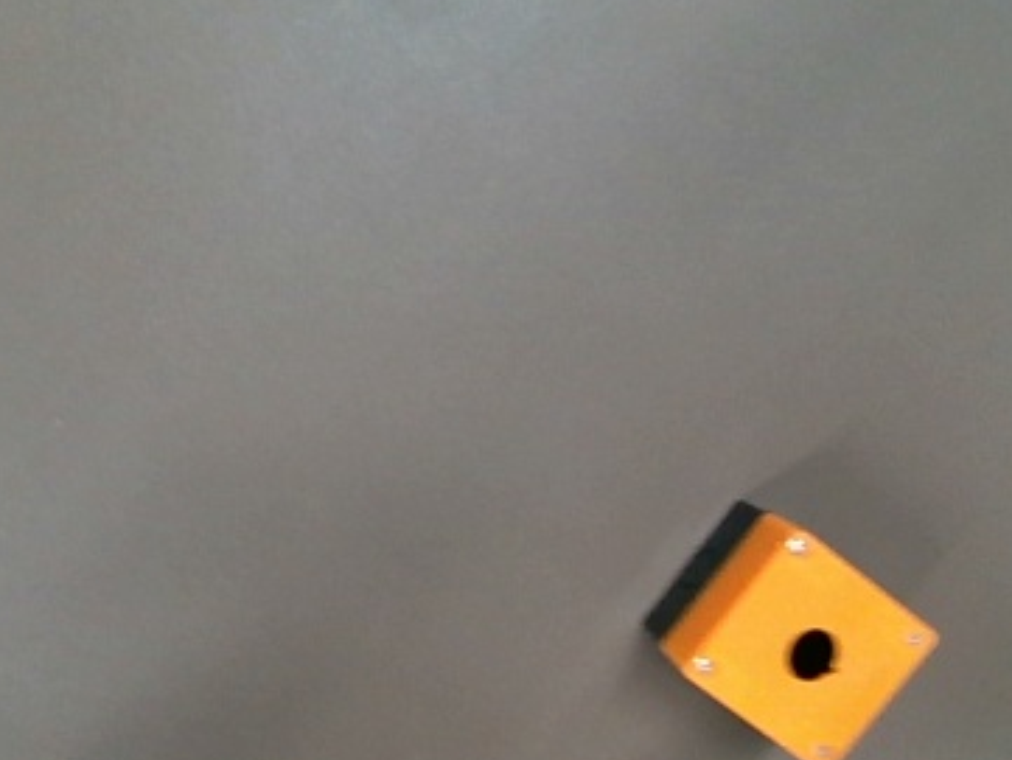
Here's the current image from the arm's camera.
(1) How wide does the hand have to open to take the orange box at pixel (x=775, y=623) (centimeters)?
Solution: My estimate is 10 cm.
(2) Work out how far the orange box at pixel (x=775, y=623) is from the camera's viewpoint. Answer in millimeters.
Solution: That's 421 mm.
